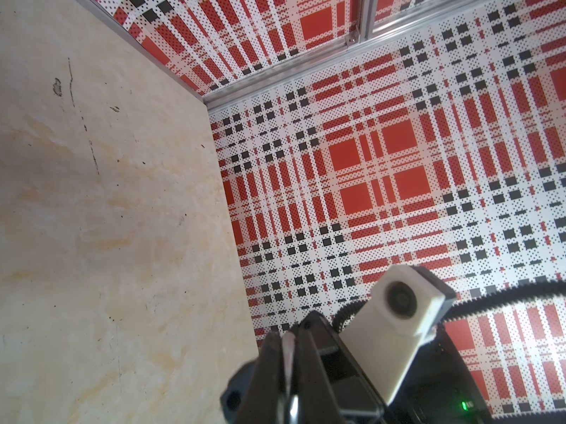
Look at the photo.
range to the spot at <231, 253>: 599 mm.
camera-to-spot at <322, 281> distance: 649 mm.
depth to the spot at <173, 358>: 356 mm.
